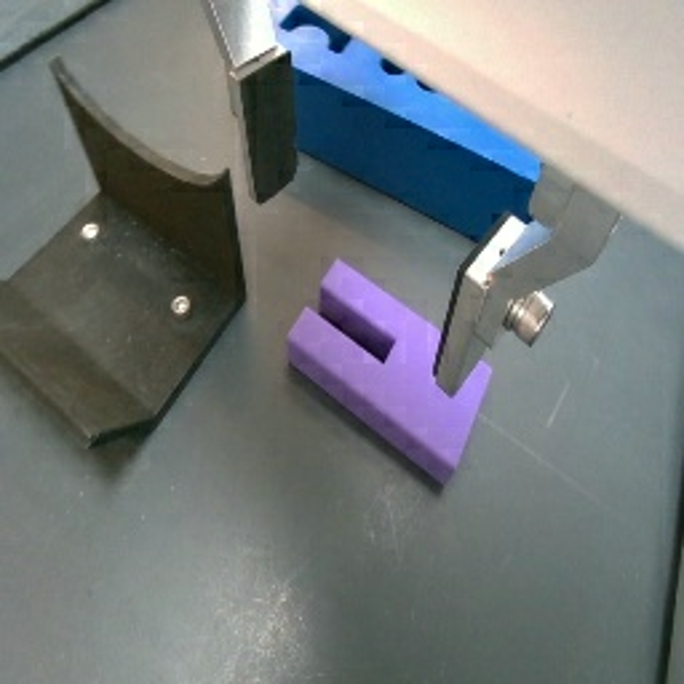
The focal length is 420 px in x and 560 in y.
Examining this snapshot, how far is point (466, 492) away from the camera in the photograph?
0.709 feet

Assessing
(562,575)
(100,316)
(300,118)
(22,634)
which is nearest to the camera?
(22,634)

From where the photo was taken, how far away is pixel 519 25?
2.48 inches

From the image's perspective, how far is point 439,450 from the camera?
20.4 centimetres

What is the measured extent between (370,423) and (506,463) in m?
0.08

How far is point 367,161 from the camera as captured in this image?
0.960ft

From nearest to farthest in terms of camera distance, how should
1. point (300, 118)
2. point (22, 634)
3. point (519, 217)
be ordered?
1. point (22, 634)
2. point (519, 217)
3. point (300, 118)

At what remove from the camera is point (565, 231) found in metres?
0.09

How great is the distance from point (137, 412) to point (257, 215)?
12.9 centimetres

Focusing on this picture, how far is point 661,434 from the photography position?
237 millimetres

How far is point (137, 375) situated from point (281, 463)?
8.6 cm

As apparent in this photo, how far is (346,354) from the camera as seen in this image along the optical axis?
22.2cm

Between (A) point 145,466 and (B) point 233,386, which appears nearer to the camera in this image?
(A) point 145,466

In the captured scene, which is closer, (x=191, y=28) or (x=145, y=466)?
(x=145, y=466)

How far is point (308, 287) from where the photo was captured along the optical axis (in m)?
0.26

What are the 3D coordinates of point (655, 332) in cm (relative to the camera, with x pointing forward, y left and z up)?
(26.6, -20.7, 0.5)

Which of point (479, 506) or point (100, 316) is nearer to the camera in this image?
point (479, 506)

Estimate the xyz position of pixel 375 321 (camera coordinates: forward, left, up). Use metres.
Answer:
(0.232, -0.023, 0.008)

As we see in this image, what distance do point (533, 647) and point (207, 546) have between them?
155mm

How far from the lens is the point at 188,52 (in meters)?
0.36

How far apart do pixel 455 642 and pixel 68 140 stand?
351 mm

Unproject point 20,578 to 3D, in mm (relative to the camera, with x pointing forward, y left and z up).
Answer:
(187, 142, -80)

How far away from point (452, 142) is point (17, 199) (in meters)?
0.29
